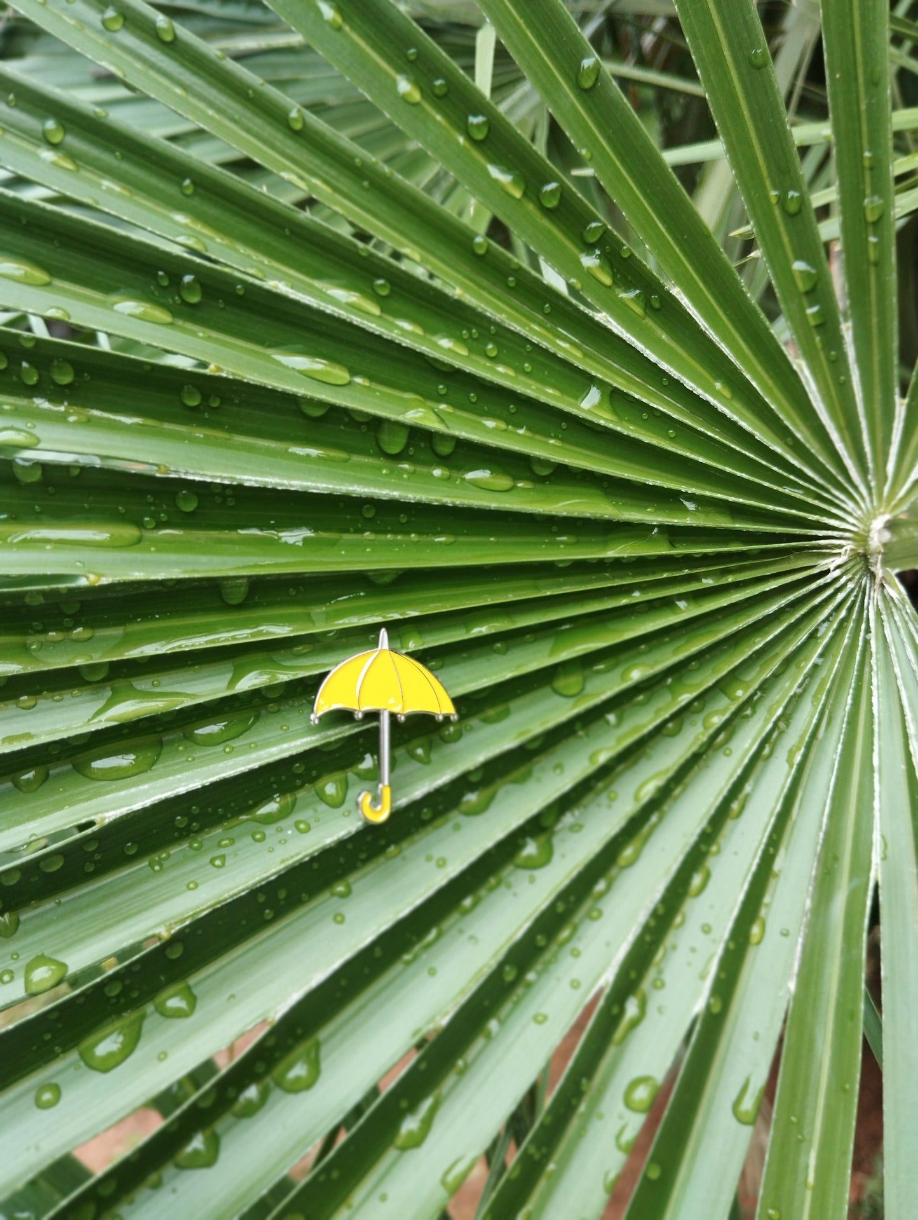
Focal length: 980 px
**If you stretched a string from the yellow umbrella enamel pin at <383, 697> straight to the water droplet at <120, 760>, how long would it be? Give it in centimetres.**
Close to 4.3 cm.

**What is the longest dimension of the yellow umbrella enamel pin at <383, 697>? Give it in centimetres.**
It's about 3.0 cm long.

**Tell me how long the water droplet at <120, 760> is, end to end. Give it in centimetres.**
around 1.4 cm

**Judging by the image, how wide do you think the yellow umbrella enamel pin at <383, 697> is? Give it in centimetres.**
Around 2.1 cm across.

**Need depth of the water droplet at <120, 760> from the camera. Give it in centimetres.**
Its depth is about 15.3 cm.

